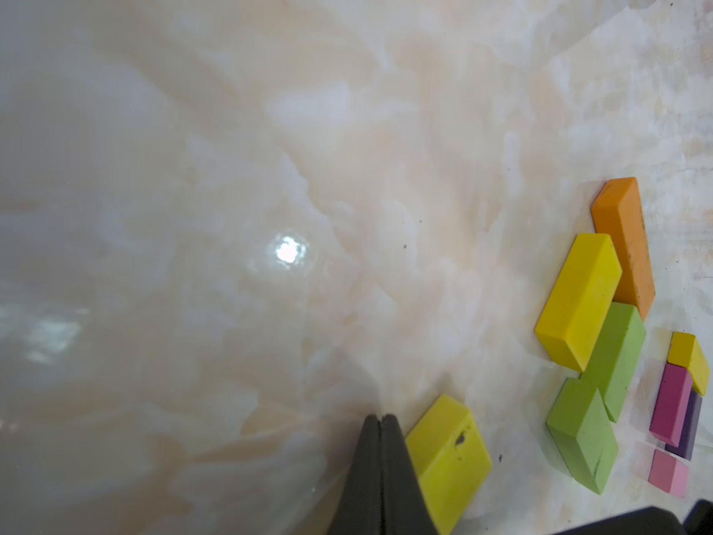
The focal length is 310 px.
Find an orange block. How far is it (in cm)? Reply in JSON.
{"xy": [616, 210], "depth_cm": 16.1}
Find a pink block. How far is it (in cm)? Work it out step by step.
Pixel: (668, 418)
Endpoints: (663, 441), (680, 366)
Apparent size = sqrt((680 - 663)**2 + (441 - 366)**2) = 77 px
Actual size ~ 6.3 cm
Distance = focal length * actual size / apparent size = 310 * 6.3 / 77 = 25.4 cm
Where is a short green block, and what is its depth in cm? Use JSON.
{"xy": [613, 362], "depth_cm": 17.2}
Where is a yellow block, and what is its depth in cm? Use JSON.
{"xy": [576, 307], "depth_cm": 13.9}
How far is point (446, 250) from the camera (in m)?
0.11
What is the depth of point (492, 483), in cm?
13.5
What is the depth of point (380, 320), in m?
0.10
